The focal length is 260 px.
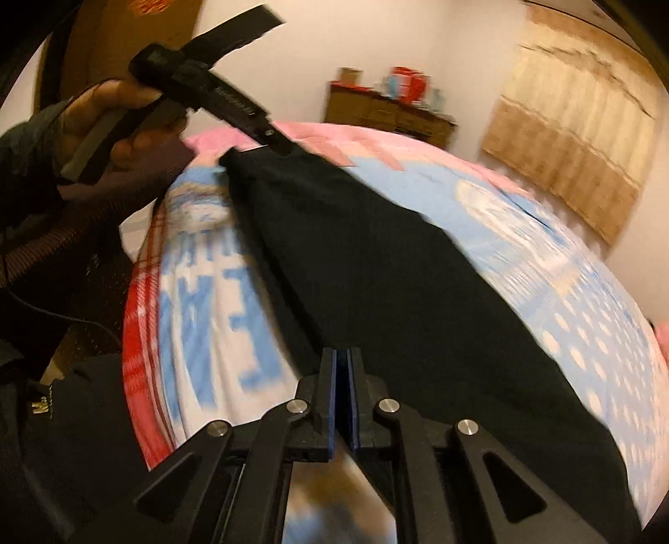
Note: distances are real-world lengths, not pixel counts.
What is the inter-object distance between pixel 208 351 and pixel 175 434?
2.18 inches

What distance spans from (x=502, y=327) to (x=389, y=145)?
0.491 m

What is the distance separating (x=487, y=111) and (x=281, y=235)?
8.628 feet

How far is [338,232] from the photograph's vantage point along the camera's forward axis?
201 millimetres

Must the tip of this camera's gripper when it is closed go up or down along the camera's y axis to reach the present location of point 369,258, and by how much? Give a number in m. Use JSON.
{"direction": "up", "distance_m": 0.057}

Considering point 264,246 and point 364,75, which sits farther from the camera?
point 364,75

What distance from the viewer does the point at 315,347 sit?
13.9 centimetres

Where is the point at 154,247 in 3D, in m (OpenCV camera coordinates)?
(-0.168, -0.036, 0.192)

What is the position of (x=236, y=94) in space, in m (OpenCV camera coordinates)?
(-0.071, -0.135, 0.133)

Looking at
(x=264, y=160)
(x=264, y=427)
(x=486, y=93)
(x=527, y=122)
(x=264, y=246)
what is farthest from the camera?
(x=486, y=93)

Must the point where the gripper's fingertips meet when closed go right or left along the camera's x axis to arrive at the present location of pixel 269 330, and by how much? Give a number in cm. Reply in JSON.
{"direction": "left", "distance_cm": 4.3}

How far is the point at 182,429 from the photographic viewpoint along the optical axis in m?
0.100

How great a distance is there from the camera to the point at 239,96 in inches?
5.31

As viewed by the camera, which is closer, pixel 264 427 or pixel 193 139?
pixel 264 427

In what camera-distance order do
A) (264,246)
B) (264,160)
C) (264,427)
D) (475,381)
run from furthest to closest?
(264,160) → (264,246) → (475,381) → (264,427)

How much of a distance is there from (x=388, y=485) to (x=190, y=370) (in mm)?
124

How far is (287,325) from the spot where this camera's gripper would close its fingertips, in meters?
0.041

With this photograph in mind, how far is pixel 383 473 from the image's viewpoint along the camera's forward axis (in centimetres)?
9.8

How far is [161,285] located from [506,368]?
254mm

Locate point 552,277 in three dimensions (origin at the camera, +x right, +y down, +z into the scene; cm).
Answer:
(35.5, -1.6, 31.0)

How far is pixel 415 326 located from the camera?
15.1 centimetres

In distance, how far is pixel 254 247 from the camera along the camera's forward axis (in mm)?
203

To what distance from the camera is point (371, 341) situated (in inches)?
5.54

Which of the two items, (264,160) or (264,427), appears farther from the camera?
(264,160)

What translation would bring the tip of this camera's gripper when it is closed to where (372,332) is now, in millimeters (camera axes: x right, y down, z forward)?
(19, -11, 15)

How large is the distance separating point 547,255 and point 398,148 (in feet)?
1.295

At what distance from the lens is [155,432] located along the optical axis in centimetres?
9.6
